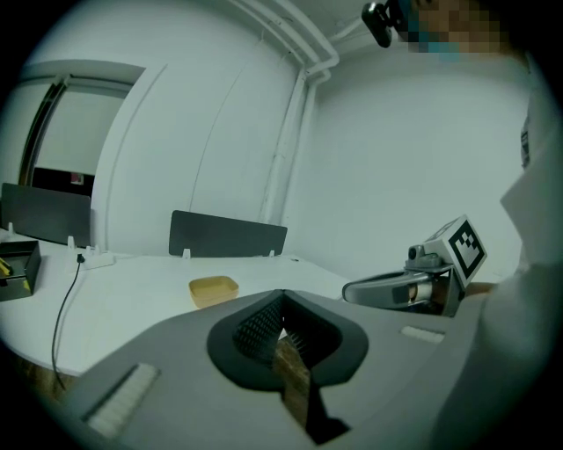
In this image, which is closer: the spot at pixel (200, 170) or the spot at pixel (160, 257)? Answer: The spot at pixel (160, 257)
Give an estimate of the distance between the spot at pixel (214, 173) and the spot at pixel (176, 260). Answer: 54.0cm
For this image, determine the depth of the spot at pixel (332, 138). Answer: 110.3cm
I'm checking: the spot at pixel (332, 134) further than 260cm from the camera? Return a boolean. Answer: False
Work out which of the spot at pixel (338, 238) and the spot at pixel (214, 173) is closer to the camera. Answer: The spot at pixel (214, 173)
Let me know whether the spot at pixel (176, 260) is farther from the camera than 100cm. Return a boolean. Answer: False
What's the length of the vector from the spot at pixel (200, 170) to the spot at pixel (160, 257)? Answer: 51.9cm
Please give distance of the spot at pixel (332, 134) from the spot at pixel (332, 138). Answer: 5.7cm
